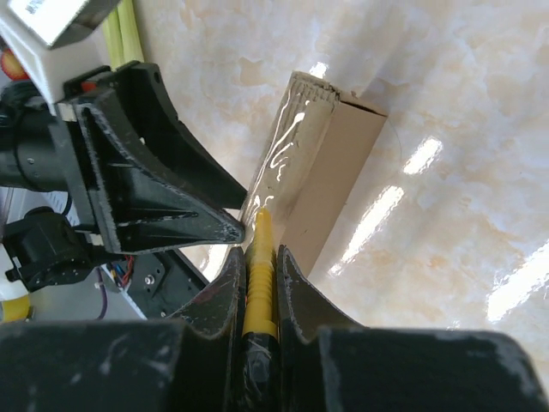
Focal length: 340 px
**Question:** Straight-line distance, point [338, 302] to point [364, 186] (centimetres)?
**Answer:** 12.4 centimetres

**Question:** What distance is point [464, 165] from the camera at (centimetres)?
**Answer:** 27.2 centimetres

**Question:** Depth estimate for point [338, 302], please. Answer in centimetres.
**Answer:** 34.8 centimetres

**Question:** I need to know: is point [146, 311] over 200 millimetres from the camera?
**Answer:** yes

